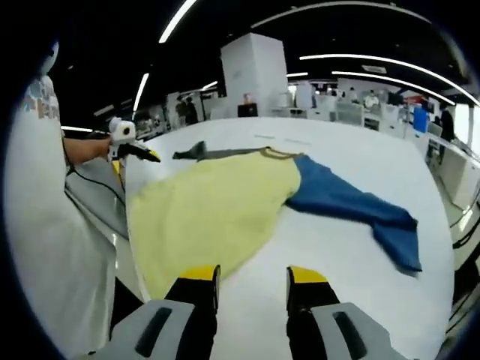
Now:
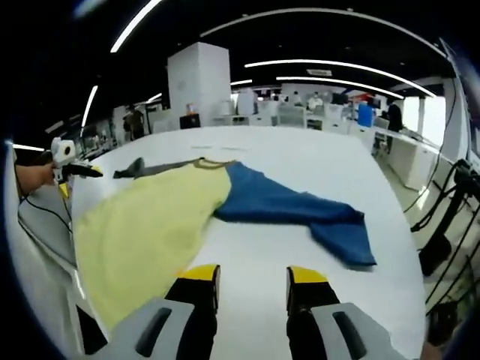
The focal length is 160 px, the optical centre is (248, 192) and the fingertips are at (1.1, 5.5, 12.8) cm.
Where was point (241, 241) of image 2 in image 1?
[311, 232]
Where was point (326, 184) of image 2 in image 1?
[385, 186]
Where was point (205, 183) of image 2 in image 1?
[274, 172]
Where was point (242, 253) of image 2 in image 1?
[312, 244]
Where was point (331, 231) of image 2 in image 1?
[389, 234]
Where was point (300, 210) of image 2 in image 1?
[364, 209]
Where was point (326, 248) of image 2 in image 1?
[384, 249]
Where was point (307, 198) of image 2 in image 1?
[370, 198]
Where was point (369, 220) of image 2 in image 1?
[420, 229]
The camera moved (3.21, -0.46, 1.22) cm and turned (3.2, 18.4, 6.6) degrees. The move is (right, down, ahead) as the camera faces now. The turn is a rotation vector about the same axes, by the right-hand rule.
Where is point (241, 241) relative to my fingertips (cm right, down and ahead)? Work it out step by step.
Match in image 1: (311, 232)
Lens distortion: too large to triangulate
Estimated depth ≈ 19.0 cm
Right of the camera ≈ -0.9 cm
Down from the camera ≈ 6.1 cm
From the fingertips = (right, down, depth) − fingertips = (-0.9, 6.1, 19.0) − (1.1, 5.5, 12.8) = (-2.0, 0.6, 6.2) cm
Between the fingers? no
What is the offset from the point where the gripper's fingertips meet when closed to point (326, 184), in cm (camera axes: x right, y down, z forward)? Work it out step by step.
Match in image 1: (385, 186)
Lens distortion: too large to triangulate
Estimated depth ≈ 30.0 cm
Right of the camera ≈ 16.1 cm
Down from the camera ≈ -1.5 cm
From the fingertips = (right, down, depth) − fingertips = (16.1, -1.5, 30.0) − (1.1, 5.5, 12.8) = (15.0, -7.0, 17.2) cm
Between the fingers? no
